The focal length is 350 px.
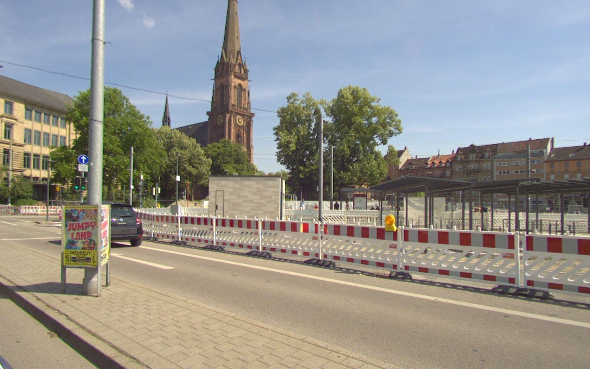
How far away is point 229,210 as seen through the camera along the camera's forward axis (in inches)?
697

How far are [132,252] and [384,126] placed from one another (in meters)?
50.6

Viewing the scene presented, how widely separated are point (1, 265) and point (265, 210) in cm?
1143

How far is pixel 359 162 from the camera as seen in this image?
2357 inches

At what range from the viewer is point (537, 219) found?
2185 centimetres

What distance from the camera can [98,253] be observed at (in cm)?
997

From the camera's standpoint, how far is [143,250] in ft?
35.7

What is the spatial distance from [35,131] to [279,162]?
4699 centimetres

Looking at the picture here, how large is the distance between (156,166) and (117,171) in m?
6.50

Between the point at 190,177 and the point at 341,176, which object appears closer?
the point at 341,176

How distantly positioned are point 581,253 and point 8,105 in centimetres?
7782

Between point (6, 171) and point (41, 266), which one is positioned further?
point (6, 171)

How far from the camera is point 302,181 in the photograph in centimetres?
5858

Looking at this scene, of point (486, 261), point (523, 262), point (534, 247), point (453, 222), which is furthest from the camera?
point (453, 222)

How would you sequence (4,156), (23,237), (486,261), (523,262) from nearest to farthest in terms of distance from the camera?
(486,261), (523,262), (23,237), (4,156)

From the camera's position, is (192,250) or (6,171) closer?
(192,250)

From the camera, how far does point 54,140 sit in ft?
223

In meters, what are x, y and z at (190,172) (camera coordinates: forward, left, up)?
(65.32, 19.79, 2.18)

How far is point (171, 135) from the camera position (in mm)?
66631

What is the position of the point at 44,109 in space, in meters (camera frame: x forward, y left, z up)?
(66.08, 48.52, 14.10)

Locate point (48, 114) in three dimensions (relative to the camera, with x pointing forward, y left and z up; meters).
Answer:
(66.76, 48.30, 13.42)

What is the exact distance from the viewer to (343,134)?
5571 centimetres

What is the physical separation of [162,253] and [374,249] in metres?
7.70
